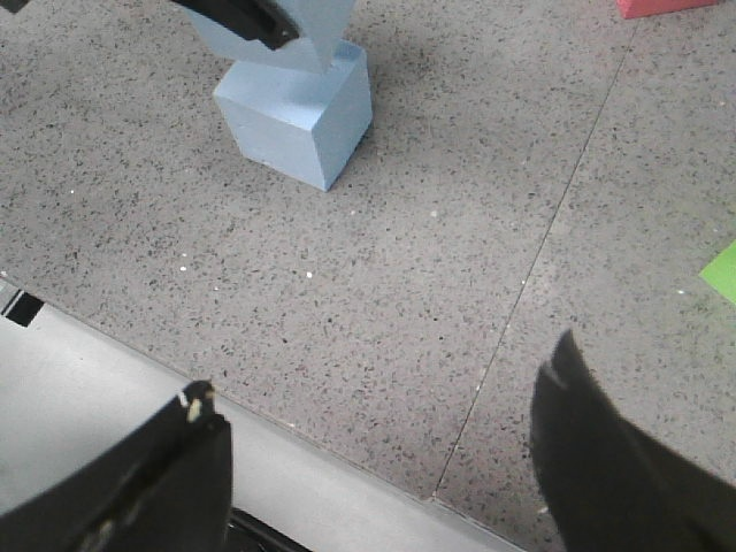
- farther from camera (the surface at (236, 322) vs the surface at (585, 458)): The surface at (236, 322).
- camera-to-surface at (293, 242) distance: 12.9 inches.
- farthest of the resting block at (301, 109) and the surface at (443, 114): The surface at (443, 114).
- depth of the surface at (409, 216): 12.9 inches.
- the surface at (581, 48) camera depth: 14.5 inches.
- the surface at (653, 466) z distance from camera: 3.1 inches.
